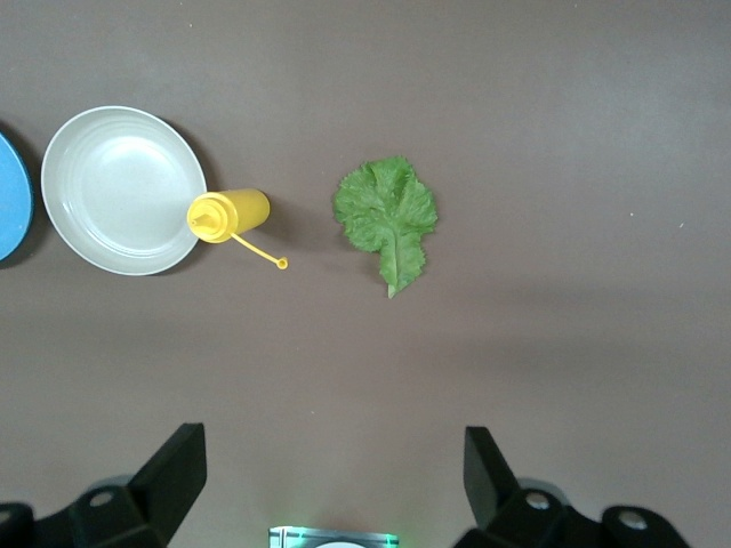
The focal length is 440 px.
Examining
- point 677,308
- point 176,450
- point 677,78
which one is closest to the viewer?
point 176,450

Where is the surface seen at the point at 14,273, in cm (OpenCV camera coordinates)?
(-46.5, -0.3, 57.5)

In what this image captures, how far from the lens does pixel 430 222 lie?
1.724ft

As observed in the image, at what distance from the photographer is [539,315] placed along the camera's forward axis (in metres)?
0.573

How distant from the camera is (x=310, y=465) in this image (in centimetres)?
63.4

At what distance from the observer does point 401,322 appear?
0.580 m

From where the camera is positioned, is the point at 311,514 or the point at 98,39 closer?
the point at 98,39

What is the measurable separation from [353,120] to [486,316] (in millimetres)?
297

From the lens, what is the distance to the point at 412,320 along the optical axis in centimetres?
57.8

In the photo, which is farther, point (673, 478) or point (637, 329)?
point (673, 478)

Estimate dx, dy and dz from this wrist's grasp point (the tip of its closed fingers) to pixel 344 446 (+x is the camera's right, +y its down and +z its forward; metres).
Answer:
(-0.023, 0.183, 0.461)

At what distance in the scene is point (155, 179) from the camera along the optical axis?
0.539m

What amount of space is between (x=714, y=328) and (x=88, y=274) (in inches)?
32.32

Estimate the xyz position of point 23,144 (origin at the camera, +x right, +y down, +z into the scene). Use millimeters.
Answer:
(-422, -161, 535)

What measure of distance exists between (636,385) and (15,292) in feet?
2.759

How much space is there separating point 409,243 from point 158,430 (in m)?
0.445

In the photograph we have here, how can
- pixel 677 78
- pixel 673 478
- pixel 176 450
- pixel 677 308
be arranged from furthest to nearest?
pixel 673 478 > pixel 677 308 > pixel 677 78 > pixel 176 450

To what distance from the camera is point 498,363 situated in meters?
0.590

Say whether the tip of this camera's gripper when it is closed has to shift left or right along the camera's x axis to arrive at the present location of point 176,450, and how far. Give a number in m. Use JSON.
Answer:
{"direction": "left", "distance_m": 0.046}

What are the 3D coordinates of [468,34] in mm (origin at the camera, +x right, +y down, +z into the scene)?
(114, -273, 496)

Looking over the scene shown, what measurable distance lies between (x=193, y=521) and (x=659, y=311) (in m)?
0.725

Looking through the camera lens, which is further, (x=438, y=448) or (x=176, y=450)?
(x=438, y=448)

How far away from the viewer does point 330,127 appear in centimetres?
52.4

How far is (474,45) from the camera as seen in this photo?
1.636 feet

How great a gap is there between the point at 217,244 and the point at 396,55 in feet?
1.030

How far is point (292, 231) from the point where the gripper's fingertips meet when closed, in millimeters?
416

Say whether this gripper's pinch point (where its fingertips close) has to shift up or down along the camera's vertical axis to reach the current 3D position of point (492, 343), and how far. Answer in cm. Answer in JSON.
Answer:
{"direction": "down", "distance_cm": 2.9}
